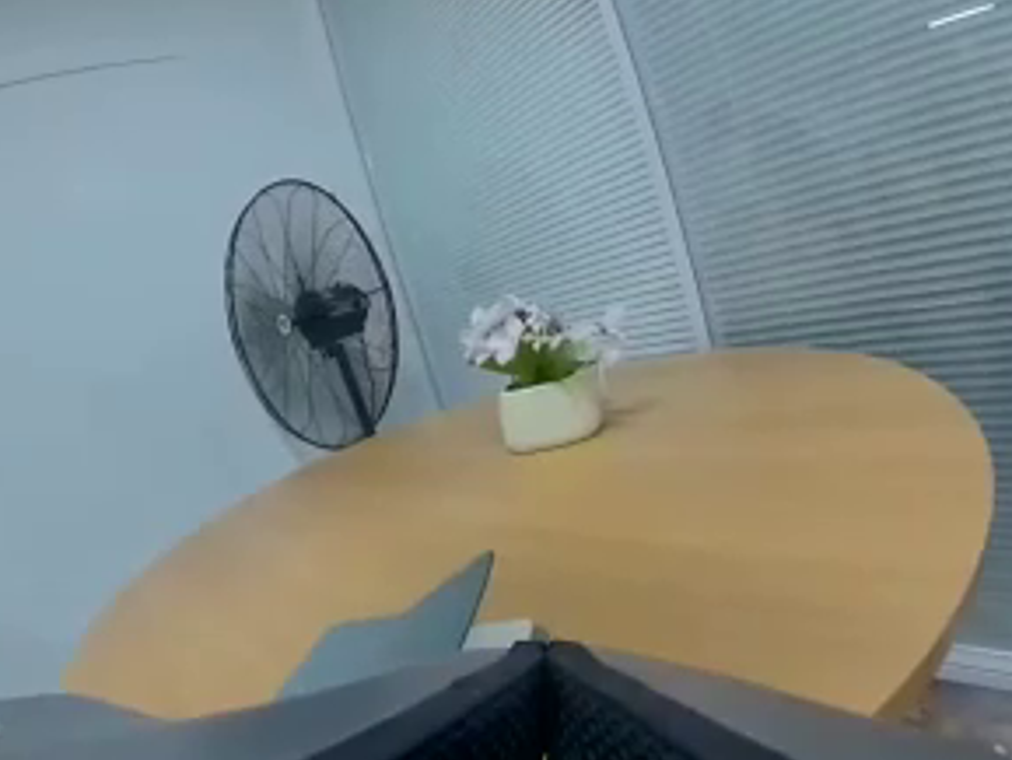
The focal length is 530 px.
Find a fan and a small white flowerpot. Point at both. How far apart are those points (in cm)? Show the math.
Fan: at (306, 292), depth ≈ 141.9 cm
Small white flowerpot: at (548, 415), depth ≈ 61.4 cm
Gap across the image ≈ 74.4 cm
Depth gap = 141.9 − 61.4 = 80.5 cm
Straight-line distance = √(gap across the image² + depth gap²) = √(74.4² + 80.5²) = 109.6 cm
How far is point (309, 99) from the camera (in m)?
1.719
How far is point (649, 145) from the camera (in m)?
0.944
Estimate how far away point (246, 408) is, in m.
1.579
